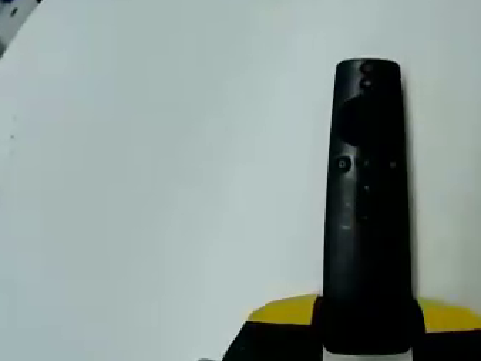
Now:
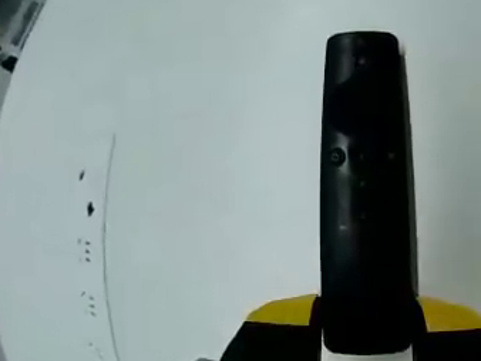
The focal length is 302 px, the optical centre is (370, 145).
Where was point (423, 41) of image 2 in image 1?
[143, 80]
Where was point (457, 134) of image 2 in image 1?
[118, 147]
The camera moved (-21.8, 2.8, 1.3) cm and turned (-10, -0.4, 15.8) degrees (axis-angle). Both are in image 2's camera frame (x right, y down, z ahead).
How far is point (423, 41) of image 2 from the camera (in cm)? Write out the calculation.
Match in image 1: (143, 80)
Lens distortion: too large to triangulate
Estimated depth ≈ 16.3 cm
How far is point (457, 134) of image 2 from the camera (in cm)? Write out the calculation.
Match in image 1: (118, 147)
Lens distortion: too large to triangulate
Estimated depth ≈ 14.8 cm
